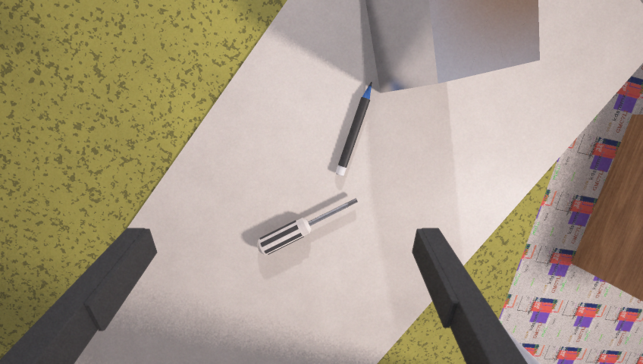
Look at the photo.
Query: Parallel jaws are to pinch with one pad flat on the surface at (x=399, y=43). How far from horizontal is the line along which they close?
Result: 0 deg
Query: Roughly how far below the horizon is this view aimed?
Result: 75 deg
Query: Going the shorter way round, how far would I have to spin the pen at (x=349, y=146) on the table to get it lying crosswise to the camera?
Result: 72 deg
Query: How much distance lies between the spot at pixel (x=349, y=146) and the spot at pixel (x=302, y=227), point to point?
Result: 9 cm
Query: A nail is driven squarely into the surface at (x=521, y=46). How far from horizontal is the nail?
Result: 90 deg
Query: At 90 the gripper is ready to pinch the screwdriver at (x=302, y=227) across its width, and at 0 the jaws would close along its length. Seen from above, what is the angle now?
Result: 26 deg
